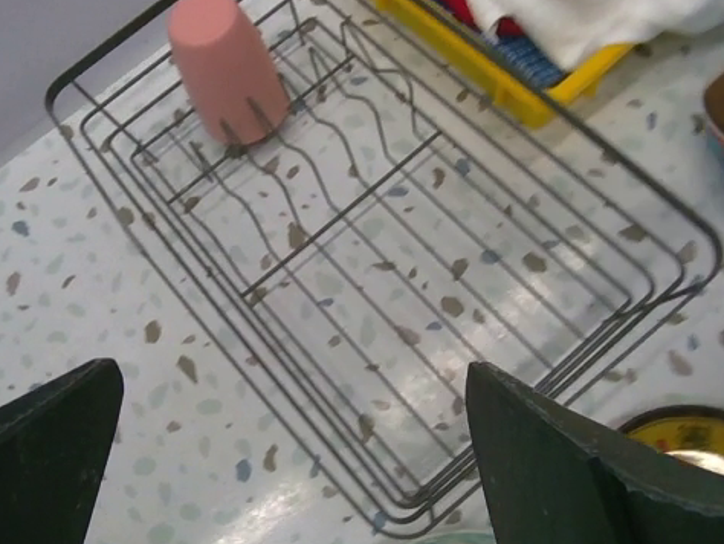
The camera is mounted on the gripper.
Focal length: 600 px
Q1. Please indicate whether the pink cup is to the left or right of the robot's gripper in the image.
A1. left

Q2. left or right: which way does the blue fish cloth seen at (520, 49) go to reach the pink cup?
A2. left

